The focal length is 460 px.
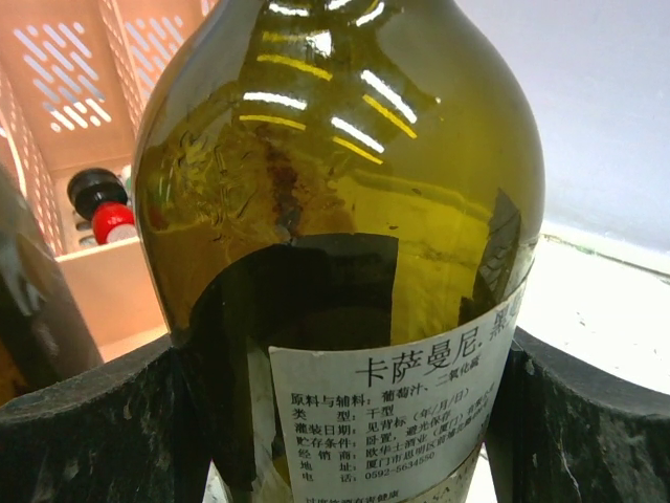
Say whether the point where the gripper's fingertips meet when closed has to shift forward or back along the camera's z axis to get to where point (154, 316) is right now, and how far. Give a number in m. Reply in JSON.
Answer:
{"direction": "forward", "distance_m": 0.116}

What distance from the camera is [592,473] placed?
0.209 feet

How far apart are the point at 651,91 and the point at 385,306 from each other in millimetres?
371

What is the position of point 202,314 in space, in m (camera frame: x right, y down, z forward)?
(-0.020, 0.010, 0.070)

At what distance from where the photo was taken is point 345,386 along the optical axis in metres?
0.064

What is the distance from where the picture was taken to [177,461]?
0.334ft

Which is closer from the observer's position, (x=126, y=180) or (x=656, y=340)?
(x=656, y=340)

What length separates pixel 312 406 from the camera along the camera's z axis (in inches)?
2.59

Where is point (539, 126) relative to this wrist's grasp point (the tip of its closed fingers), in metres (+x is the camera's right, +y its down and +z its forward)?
(0.170, -0.128, 0.229)

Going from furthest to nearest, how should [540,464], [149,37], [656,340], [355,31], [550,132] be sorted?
1. [149,37]
2. [550,132]
3. [656,340]
4. [540,464]
5. [355,31]

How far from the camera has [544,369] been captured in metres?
0.084

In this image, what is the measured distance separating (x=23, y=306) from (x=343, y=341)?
0.230 ft

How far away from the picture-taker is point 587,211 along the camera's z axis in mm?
392

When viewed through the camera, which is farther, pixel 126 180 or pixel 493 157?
pixel 126 180

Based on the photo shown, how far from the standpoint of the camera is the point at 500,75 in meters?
0.064

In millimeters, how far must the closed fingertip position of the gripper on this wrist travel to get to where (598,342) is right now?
235

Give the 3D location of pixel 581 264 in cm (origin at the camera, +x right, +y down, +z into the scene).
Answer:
(20.7, 1.1, 36.5)

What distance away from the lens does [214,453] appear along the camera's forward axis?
9.7 centimetres

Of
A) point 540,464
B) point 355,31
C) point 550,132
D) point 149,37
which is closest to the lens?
point 355,31

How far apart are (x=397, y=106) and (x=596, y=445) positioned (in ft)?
0.182

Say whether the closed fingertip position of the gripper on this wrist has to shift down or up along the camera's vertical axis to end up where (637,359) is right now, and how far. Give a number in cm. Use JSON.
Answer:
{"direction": "down", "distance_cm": 5.3}

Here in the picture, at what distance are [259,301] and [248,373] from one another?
0.013m

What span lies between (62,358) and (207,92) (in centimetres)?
7.5

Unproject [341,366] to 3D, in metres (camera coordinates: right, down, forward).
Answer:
(0.001, 0.016, 0.062)

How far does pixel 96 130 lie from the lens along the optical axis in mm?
430

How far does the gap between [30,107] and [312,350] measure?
438 millimetres

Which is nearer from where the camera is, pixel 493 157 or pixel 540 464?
pixel 493 157
